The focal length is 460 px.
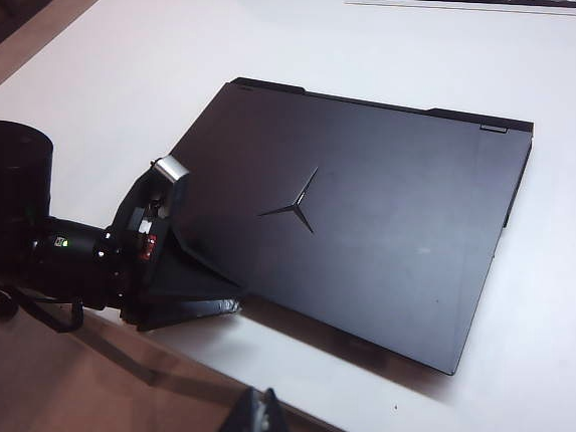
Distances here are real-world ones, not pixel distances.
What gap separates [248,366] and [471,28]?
495 millimetres

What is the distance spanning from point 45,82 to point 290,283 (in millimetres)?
594

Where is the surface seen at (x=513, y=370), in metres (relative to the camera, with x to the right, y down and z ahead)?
(0.165, 0.113, 0.333)

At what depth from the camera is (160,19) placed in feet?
2.582

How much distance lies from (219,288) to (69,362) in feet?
3.792

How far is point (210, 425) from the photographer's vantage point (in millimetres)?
1115

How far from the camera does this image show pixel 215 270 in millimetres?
363

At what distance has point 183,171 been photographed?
0.385m

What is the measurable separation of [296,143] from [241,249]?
5.44 inches

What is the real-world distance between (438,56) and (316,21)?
0.204m

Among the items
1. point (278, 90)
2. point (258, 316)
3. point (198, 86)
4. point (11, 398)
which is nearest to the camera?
point (258, 316)

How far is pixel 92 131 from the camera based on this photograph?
63.7 centimetres

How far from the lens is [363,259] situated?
1.273ft

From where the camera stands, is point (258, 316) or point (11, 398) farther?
point (11, 398)

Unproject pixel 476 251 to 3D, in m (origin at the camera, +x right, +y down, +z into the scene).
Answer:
(0.153, 0.029, 0.367)

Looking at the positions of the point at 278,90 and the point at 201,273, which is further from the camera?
the point at 278,90

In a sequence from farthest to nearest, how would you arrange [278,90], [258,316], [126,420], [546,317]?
[126,420], [278,90], [258,316], [546,317]

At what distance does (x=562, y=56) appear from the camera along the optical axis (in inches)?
20.21

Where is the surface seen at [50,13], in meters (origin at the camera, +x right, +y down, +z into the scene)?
(-1.374, -1.174, 2.686)

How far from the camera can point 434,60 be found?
56.0 centimetres

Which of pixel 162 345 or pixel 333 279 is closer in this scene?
pixel 333 279

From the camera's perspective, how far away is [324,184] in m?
0.449

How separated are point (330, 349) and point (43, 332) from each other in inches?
51.22
